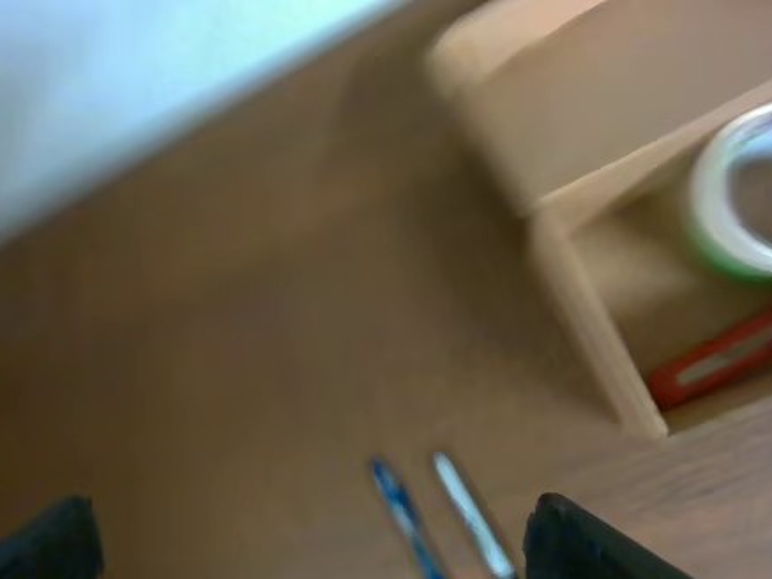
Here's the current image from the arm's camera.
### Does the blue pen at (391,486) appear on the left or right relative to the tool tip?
Right.

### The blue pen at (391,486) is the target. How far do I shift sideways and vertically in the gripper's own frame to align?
Right: 2.0 in; down: 8.5 in.

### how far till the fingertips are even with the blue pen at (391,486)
9.7 in.

